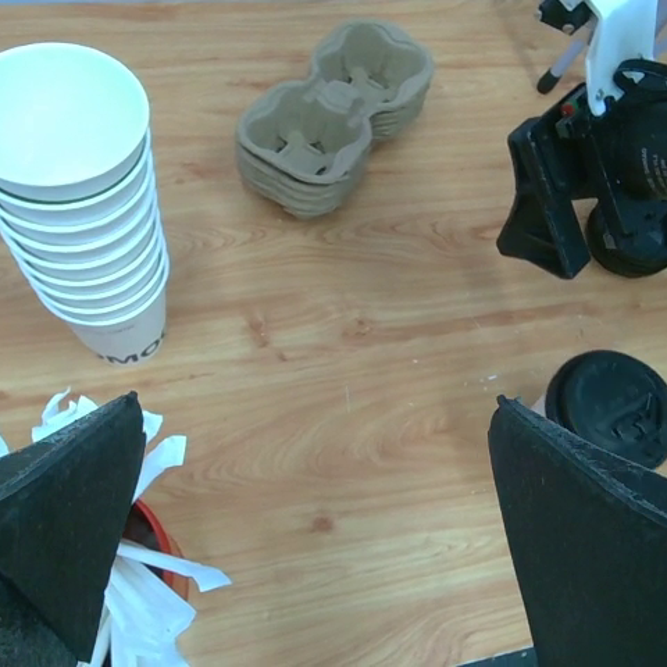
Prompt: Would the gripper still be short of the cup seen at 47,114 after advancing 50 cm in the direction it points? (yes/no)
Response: no

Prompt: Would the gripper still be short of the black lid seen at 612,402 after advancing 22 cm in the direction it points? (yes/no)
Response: no

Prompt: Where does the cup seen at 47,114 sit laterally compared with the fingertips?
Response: left: 14.5 cm

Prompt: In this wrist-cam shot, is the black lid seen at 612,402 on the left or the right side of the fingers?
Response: right

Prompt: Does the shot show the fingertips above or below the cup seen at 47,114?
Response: below

